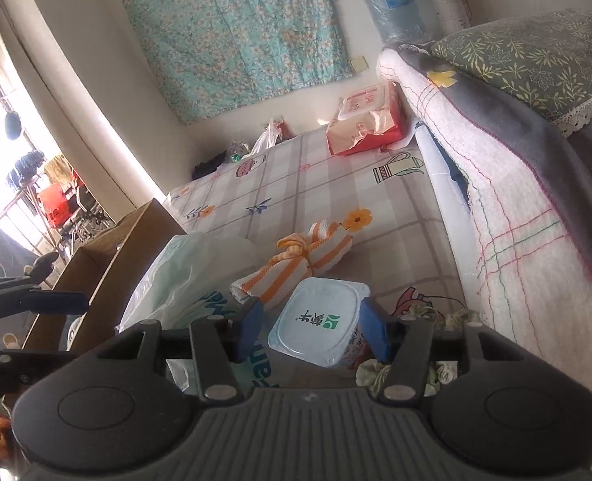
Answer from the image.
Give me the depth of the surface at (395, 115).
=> about 383 mm
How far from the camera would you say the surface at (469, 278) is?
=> about 205 mm
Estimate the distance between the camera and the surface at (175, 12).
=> about 1382 mm
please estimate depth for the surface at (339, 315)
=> about 170 mm
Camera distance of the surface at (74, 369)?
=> about 53 mm
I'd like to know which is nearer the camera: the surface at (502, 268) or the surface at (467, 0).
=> the surface at (502, 268)
